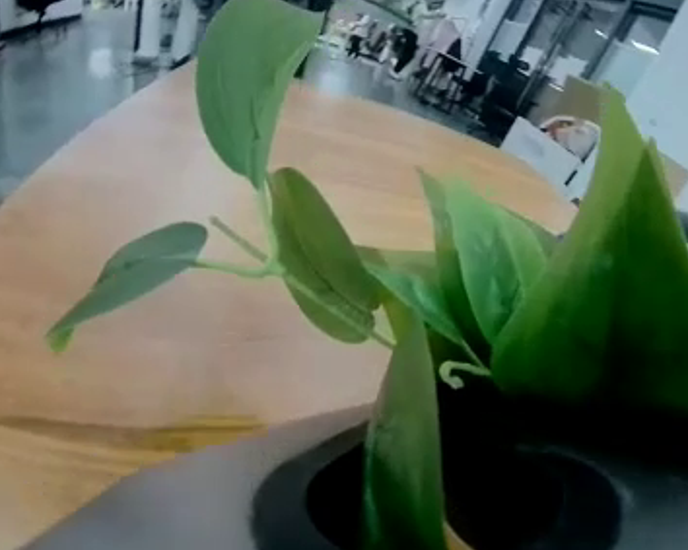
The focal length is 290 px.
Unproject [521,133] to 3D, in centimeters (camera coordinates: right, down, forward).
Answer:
(192.8, -162.3, 266.8)

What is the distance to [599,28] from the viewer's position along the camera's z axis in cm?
211.3

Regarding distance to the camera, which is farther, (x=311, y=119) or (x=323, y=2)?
(x=323, y=2)

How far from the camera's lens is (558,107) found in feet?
8.091

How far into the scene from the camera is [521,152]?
2.656 m

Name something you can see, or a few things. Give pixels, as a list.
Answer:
- leaf (420, 521)

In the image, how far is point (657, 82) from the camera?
4.603 ft

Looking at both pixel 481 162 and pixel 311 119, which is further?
pixel 481 162

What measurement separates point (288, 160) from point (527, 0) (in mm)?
6072

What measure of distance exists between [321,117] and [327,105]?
3.52 inches

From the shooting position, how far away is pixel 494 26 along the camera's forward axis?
379.2 centimetres

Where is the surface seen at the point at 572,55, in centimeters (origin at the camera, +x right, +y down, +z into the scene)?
(290.6, -304.3, 256.5)

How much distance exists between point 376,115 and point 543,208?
17.31 inches

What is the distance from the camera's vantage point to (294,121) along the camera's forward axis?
0.447 metres

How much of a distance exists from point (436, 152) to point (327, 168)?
0.309 meters

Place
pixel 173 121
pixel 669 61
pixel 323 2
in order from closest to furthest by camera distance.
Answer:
pixel 173 121 → pixel 323 2 → pixel 669 61

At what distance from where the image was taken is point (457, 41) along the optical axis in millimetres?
3902

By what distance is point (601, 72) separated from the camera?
221.7 cm
